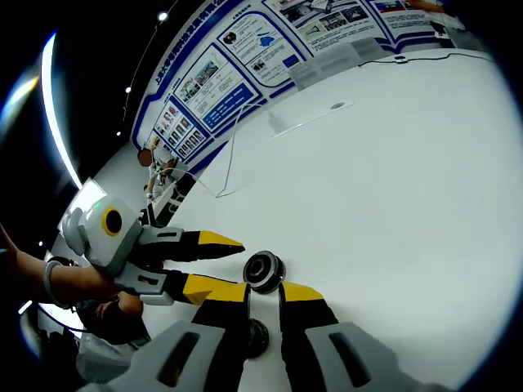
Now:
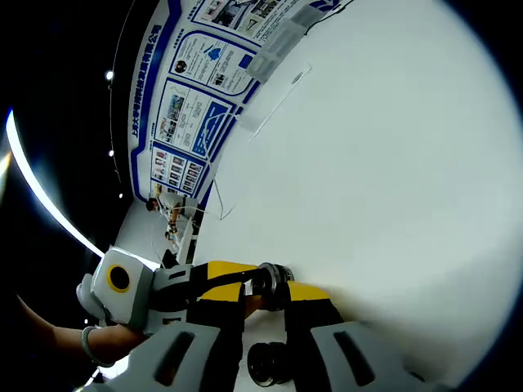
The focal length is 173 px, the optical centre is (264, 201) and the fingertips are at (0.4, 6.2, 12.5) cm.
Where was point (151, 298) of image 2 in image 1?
[134, 249]
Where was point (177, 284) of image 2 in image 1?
[165, 242]
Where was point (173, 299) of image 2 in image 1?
[156, 257]
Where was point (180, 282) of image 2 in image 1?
[168, 241]
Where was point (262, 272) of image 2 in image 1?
[262, 257]
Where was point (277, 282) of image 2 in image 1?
[274, 272]
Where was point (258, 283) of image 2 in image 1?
[255, 267]
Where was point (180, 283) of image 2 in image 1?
[168, 242]
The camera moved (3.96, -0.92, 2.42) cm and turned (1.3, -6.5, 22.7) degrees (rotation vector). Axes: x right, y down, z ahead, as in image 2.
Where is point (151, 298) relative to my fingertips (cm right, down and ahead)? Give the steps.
Same point in image 1: (134, 249)
Lens distortion: too large to triangulate
Depth ≈ 13.4 cm
Right of the camera ≈ -12.1 cm
Down from the camera ≈ 10.3 cm
From the fingertips = (right, down, depth) − fingertips = (-12.1, 10.3, 13.4) − (0.4, 6.2, 12.5) = (-12.5, 4.1, 0.9) cm
Between the fingers? no
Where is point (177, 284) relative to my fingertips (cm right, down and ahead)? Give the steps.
Same point in image 1: (165, 242)
Lens distortion: too large to triangulate
Depth ≈ 14.2 cm
Right of the camera ≈ -8.6 cm
Down from the camera ≈ 8.2 cm
From the fingertips = (right, down, depth) − fingertips = (-8.6, 8.2, 14.2) − (0.4, 6.2, 12.5) = (-9.0, 2.0, 1.7) cm
Between the fingers? no
